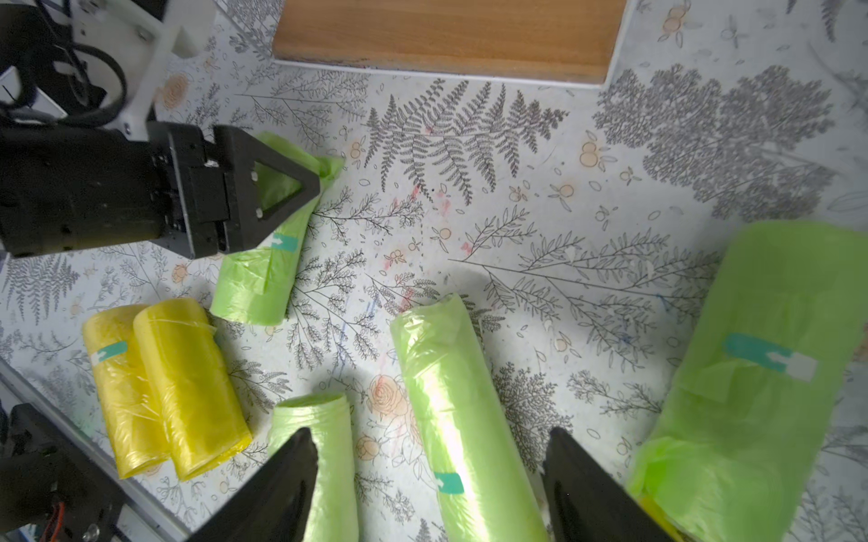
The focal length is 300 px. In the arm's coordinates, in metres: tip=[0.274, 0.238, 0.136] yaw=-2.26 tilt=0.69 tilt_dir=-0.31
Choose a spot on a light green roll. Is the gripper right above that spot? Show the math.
Light green roll: pixel (489, 511)
Going straight down, the gripper lands at: (473, 393)
Gap right in the image ≈ 0.007 m
Gap up in the image ≈ -0.056 m
Image right, in the arm's axes = (cos(yaw), sin(yaw)) = (cos(-2.26), sin(-2.26)) = (-0.636, -0.772)
Image up, in the arm's axes = (-sin(yaw), cos(yaw)) = (0.772, -0.636)
Move = gap right × image right + gap up × image up = 0.007 × (-0.636, -0.772) + (-0.056) × (0.772, -0.636) = (-0.048, 0.030) m
Goal = tip + move = (0.274, 0.238) + (-0.048, 0.030) = (0.226, 0.268) m
Distance to move = √((-0.048)² + 0.030²) = 0.057 m
Lined up (within 0.02 m)? 0.057 ≥ 0.02, so no
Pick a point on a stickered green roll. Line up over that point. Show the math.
Stickered green roll: pixel (321, 411)
Going straight down, the gripper lands at: (473, 393)
Gap right in the image ≈ -0.103 m
Gap up in the image ≈ -0.019 m
Image right, in the arm's axes = (cos(yaw), sin(yaw)) = (cos(-2.26), sin(-2.26)) = (-0.636, -0.772)
Image up, in the arm's axes = (-sin(yaw), cos(yaw)) = (0.772, -0.636)
Move = gap right × image right + gap up × image up = -0.103 × (-0.636, -0.772) + (-0.019) × (0.772, -0.636) = (0.051, 0.092) m
Goal = tip + move = (0.274, 0.238) + (0.051, 0.092) = (0.325, 0.330) m
Distance to move = √(0.051² + 0.092²) = 0.105 m
Lined up already (within 0.02 m)? 0.105 ≥ 0.02, so no
